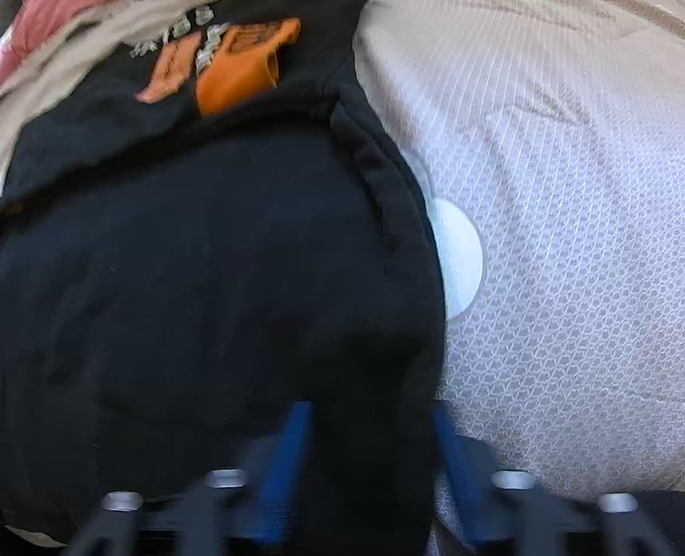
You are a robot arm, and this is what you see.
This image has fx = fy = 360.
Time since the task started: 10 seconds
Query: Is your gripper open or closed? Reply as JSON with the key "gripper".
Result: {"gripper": "open"}
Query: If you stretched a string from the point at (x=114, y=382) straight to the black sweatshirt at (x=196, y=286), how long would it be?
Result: 6.4 cm
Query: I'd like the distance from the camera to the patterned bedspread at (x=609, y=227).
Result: 12.7 cm
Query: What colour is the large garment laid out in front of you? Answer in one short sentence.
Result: The large garment is black.
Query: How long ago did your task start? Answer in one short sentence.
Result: My task started 10 seconds ago.
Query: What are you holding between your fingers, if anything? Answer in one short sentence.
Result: I am not holding anything between my fingers.
